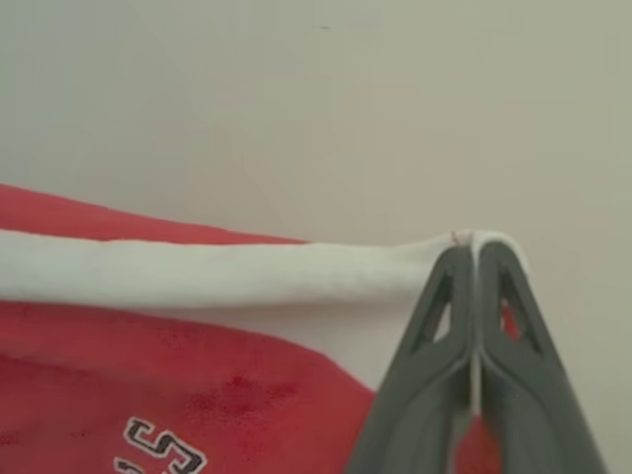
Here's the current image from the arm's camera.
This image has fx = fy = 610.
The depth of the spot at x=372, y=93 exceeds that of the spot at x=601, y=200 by 4.3 cm.
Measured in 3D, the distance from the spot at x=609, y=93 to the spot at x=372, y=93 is 11.1 cm.
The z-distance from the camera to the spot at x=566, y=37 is 24.4 cm.
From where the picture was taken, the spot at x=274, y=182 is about 32.8 cm away.
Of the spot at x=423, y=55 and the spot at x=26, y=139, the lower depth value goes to the spot at x=423, y=55.
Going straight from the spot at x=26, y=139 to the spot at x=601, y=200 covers 32.1 cm.
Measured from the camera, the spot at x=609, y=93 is 24.0 cm away.
